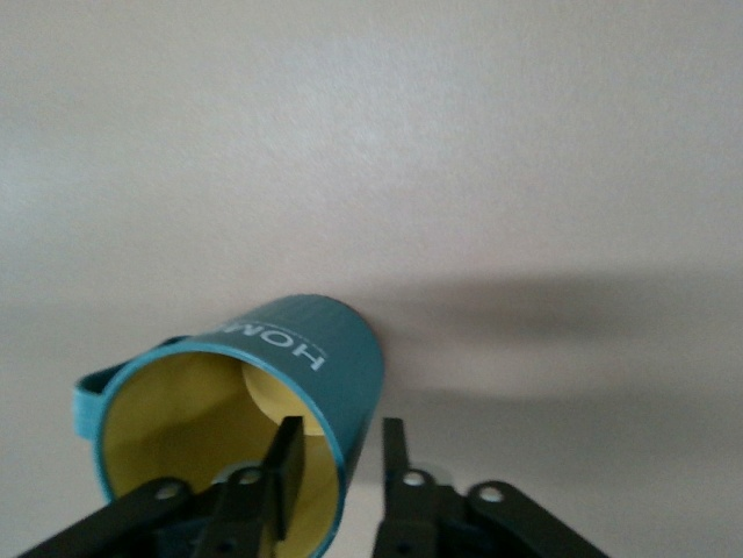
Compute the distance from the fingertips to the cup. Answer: 3 inches.
